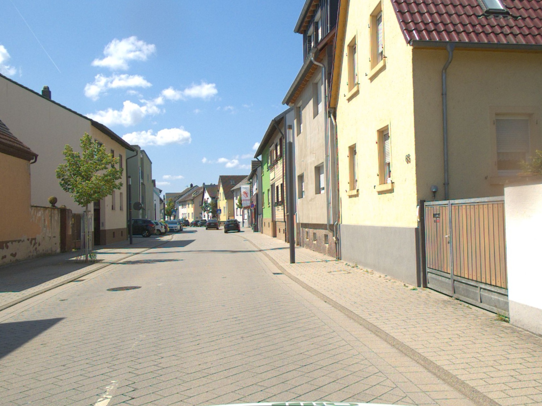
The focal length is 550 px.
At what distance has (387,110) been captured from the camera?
13.1 meters

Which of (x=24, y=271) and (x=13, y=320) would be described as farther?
(x=24, y=271)

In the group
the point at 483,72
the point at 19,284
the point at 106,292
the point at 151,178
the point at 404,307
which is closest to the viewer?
the point at 404,307

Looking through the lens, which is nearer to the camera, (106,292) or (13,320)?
(13,320)

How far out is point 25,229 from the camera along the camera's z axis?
73.6 ft

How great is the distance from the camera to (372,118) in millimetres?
14499

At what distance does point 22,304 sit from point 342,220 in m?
10.4

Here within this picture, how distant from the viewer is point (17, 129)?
107 ft

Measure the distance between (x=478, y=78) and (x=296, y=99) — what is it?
1505 cm

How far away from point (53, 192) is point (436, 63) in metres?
27.2

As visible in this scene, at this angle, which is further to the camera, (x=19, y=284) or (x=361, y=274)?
(x=19, y=284)

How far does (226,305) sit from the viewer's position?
979 centimetres

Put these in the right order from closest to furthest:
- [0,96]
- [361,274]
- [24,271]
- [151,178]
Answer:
[361,274] < [24,271] < [0,96] < [151,178]

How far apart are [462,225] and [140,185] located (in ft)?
204

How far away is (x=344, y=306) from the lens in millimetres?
9395

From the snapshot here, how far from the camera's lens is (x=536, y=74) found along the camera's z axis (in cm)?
1176

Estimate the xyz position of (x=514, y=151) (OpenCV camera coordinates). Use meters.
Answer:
(5.33, -1.08, 11.82)

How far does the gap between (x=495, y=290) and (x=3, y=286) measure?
11846 mm

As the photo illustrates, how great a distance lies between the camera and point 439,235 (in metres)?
10.4

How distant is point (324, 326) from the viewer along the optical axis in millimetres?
7790

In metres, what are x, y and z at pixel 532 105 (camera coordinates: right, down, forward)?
(5.68, -2.03, 11.75)

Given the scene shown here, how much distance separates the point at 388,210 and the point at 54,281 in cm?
916

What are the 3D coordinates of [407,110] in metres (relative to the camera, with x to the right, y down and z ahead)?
(2.94, -1.92, 11.74)
